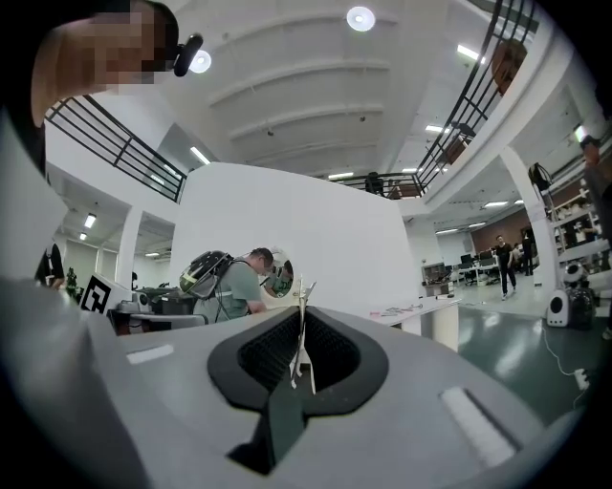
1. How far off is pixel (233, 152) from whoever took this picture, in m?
4.707 metres
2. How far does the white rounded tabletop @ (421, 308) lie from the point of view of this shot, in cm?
106.6 centimetres
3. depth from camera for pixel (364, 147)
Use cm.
518.8 centimetres
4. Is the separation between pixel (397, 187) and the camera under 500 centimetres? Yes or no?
Yes
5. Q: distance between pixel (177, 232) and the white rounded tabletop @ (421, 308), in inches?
156.8 inches
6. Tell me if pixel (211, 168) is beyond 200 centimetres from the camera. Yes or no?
Yes
